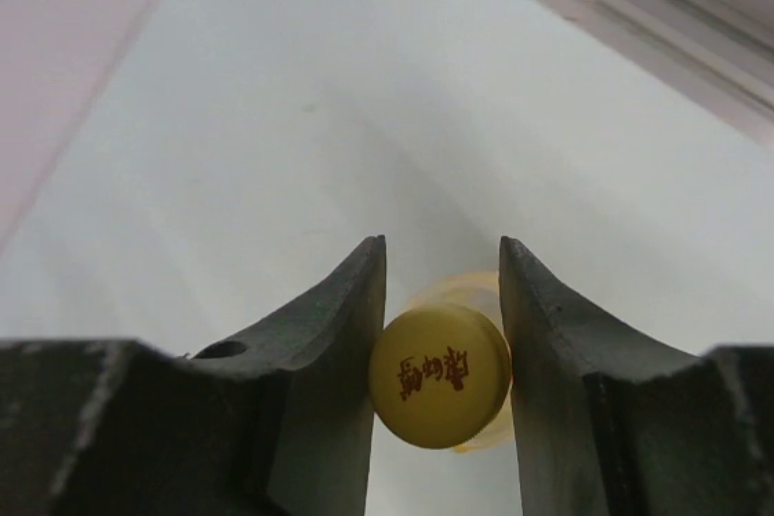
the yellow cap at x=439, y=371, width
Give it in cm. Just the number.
2.7

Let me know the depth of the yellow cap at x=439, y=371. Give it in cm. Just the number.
10.0

